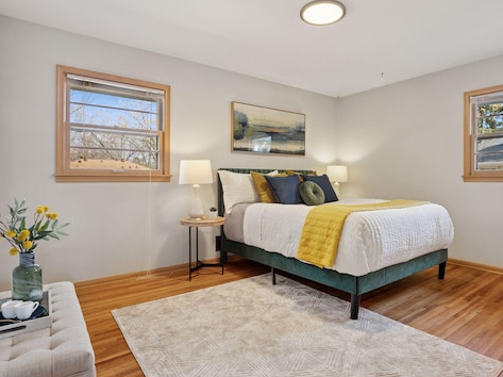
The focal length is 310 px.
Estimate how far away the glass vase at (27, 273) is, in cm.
150.4
